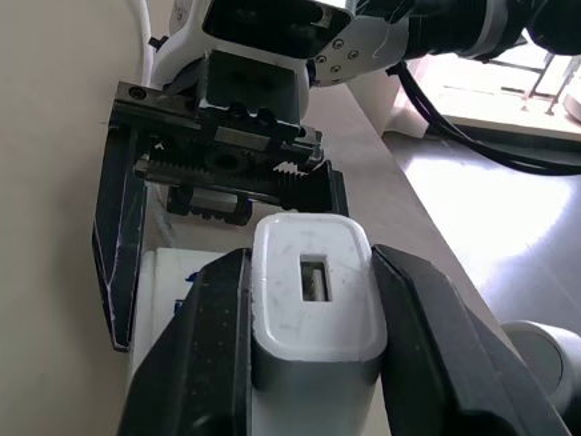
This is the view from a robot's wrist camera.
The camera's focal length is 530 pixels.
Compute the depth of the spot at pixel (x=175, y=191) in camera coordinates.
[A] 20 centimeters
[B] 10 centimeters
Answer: [A]
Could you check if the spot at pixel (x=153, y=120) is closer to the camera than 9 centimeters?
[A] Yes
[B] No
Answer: [B]
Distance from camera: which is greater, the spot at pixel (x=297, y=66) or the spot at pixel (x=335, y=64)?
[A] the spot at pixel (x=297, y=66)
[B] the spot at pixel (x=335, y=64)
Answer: [B]
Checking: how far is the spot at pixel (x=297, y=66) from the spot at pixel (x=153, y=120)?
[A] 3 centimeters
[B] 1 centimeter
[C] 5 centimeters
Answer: [C]
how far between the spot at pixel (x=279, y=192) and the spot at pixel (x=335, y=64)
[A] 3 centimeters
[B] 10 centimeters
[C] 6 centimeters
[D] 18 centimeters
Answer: [B]
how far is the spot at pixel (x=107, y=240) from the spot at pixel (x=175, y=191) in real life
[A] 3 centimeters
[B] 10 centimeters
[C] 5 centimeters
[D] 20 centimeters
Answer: [C]
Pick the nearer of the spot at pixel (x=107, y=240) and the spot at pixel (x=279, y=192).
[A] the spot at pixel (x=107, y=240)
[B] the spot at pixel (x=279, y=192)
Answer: [A]
